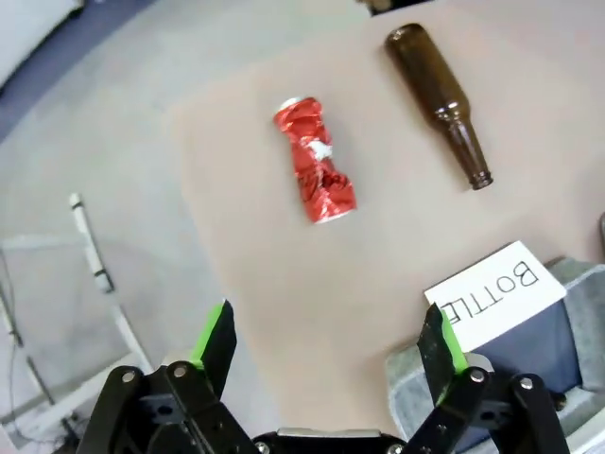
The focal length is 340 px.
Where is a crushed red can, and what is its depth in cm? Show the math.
Pixel: (326, 189)
Edge pixels: (293, 99), (336, 218)
Size in pixels = √((336 - 293)² + (218 - 99)²) = 127 px
True size ≈ 13.0 cm
Distance = focal length · true size / size in pixels = 340 · 13.0 / 127 = 34.8 cm
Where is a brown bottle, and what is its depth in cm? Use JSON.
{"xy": [441, 99], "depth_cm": 31.3}
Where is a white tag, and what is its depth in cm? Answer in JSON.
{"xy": [503, 290], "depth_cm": 30.9}
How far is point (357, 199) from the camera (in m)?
0.379
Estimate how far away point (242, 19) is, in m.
1.280
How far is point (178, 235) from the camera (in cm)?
134.9
